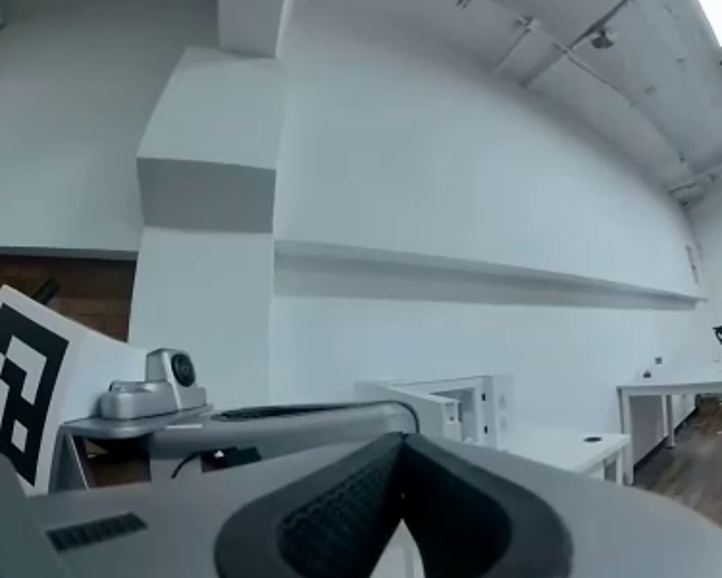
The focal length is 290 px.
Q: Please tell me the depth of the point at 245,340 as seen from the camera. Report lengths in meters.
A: approximately 0.82 m
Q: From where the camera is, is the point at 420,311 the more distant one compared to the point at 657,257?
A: nope
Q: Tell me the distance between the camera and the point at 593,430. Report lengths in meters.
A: approximately 1.35 m
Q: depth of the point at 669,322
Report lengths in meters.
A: approximately 2.00 m
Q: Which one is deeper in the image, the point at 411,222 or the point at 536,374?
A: the point at 536,374
